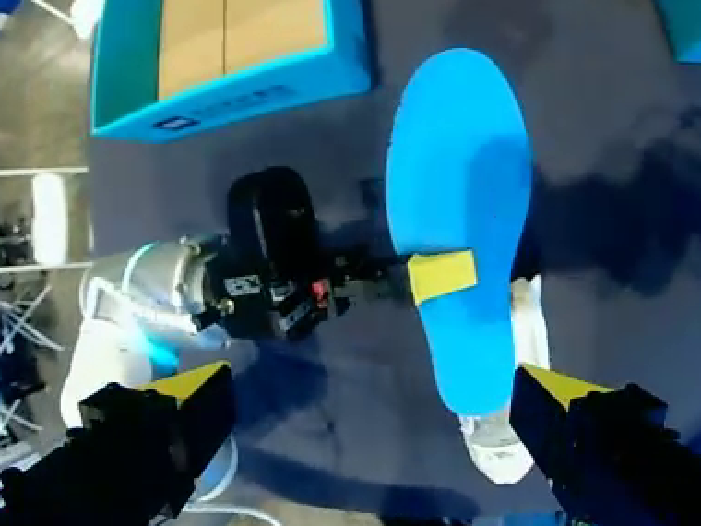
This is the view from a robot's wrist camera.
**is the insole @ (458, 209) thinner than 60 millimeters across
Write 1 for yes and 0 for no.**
0

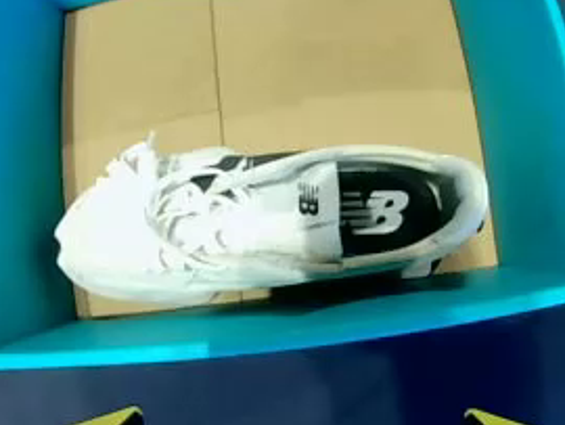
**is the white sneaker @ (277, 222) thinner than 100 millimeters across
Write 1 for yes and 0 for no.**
1

